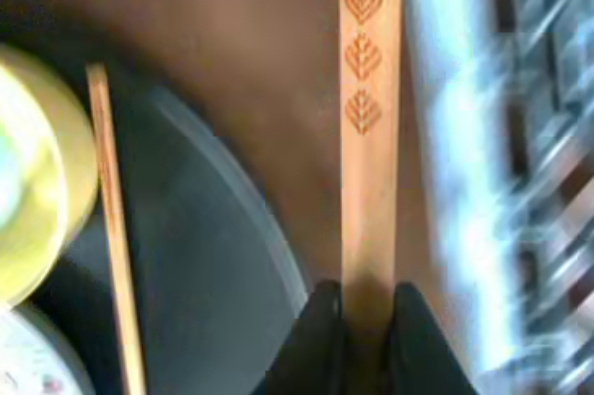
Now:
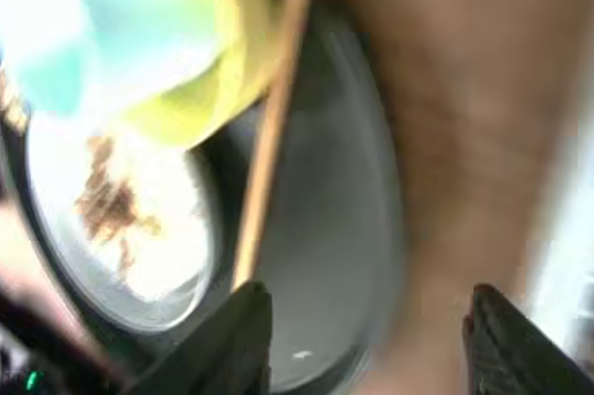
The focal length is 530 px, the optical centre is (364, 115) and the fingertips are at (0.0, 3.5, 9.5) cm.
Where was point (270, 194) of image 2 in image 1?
[139, 325]
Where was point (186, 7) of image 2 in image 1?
out of view
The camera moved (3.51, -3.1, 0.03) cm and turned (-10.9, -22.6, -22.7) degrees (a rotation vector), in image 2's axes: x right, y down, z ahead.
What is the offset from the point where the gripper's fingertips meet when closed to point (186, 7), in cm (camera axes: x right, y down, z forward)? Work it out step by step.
Same point in image 1: out of view, so can't triangulate
Estimated depth ≈ 25.5 cm
Right of the camera = (x − centre x) × depth / focal length = (186 − 364) × 25.5 / 530 = -8.6 cm
Down from the camera = (y − centre y) × depth / focal length = (7 − 115) × 25.5 / 530 = -5.2 cm
From the fingertips = (right, down, depth) − fingertips = (-8.6, -5.2, 25.5) − (0.0, 3.5, 9.5) = (-8.6, -8.7, 16.0) cm
If I closed now, would that point be between the fingertips? no
